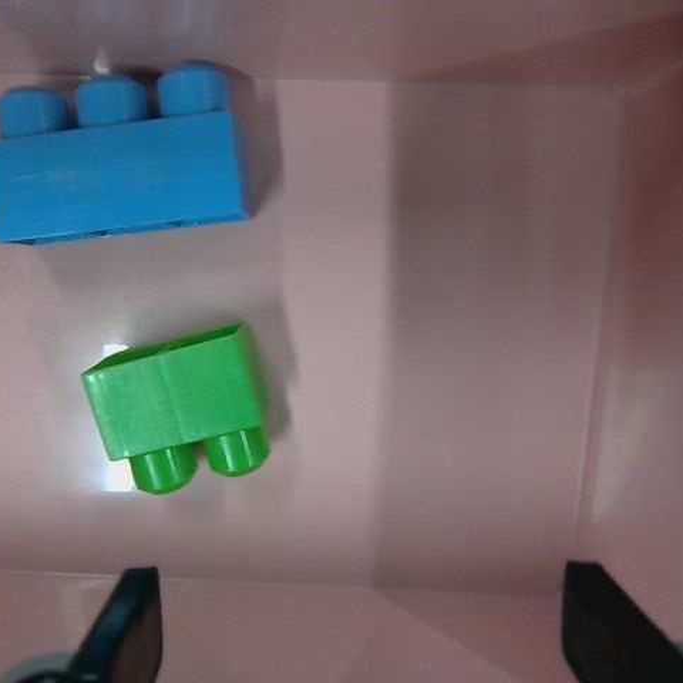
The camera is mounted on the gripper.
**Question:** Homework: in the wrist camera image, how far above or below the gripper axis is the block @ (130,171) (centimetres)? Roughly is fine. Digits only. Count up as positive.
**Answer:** 11

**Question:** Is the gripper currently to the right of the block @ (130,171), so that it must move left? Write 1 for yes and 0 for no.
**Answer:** 1

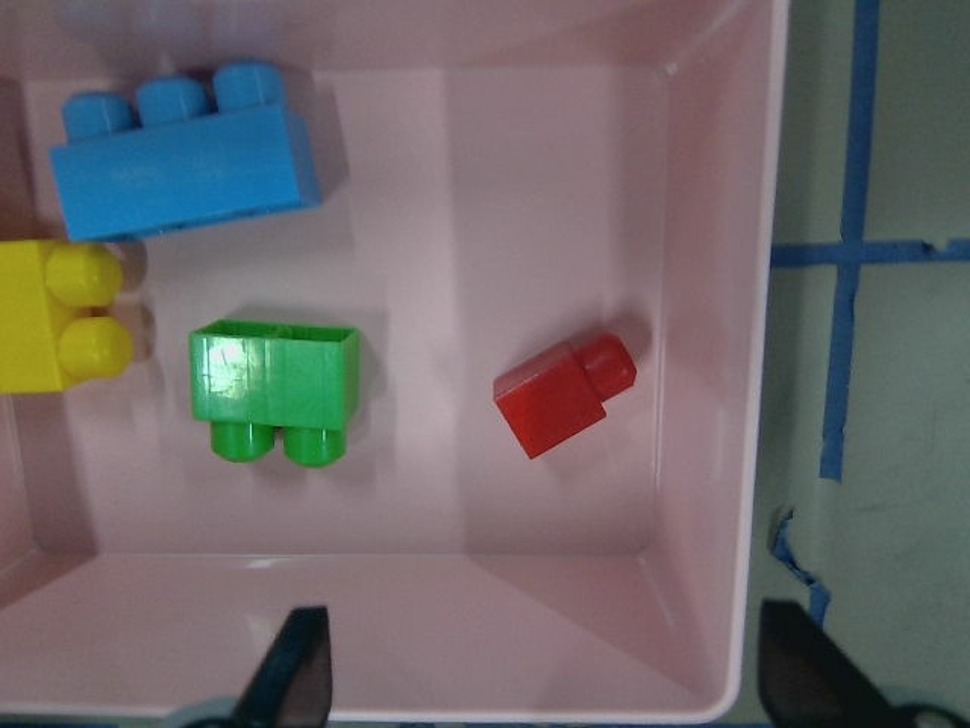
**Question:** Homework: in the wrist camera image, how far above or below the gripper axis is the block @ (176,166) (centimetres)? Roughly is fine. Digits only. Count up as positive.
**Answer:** 12

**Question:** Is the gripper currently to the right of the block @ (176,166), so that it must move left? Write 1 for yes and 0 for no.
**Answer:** 1

